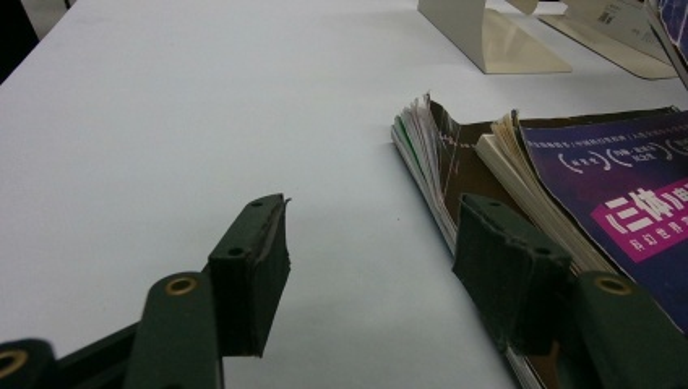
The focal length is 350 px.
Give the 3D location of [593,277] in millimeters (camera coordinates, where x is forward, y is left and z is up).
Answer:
(65, -47, -16)

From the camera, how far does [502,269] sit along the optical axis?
0.257 feet

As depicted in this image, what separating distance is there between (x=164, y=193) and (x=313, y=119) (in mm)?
91

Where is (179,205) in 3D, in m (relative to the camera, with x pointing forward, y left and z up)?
(0.154, 0.072, -0.004)

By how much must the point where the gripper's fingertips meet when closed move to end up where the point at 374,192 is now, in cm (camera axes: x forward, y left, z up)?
(5.7, -0.5, 0.9)

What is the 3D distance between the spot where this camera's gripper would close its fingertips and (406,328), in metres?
0.043

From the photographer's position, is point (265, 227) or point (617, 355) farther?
point (265, 227)

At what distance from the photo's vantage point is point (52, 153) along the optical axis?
16.9cm

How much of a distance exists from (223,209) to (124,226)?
0.039 meters

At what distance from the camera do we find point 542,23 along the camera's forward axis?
362 mm

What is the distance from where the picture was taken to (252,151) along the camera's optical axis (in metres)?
0.183

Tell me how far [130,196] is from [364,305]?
11.2 cm

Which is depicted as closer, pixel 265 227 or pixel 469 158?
pixel 265 227

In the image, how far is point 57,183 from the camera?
6.14 inches

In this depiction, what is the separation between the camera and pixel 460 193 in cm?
15.9

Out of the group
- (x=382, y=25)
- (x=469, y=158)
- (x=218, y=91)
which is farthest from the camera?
(x=382, y=25)

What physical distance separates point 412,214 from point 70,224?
0.474 ft

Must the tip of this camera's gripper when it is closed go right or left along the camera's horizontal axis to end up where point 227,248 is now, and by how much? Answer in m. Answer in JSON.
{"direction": "left", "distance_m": 0.033}

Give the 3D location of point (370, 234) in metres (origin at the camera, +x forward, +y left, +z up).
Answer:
(0.152, -0.012, -0.017)

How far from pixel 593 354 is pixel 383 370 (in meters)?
0.073

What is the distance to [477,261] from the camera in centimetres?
8.9

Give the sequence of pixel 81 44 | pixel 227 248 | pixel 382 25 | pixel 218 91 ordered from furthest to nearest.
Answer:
1. pixel 382 25
2. pixel 81 44
3. pixel 218 91
4. pixel 227 248

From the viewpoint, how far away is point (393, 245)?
149mm

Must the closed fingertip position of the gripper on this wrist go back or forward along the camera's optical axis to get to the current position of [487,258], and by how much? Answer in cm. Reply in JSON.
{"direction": "back", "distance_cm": 2.9}

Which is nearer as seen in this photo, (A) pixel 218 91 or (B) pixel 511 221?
(B) pixel 511 221

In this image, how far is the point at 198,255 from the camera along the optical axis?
0.138 metres

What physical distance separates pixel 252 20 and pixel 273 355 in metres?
0.280
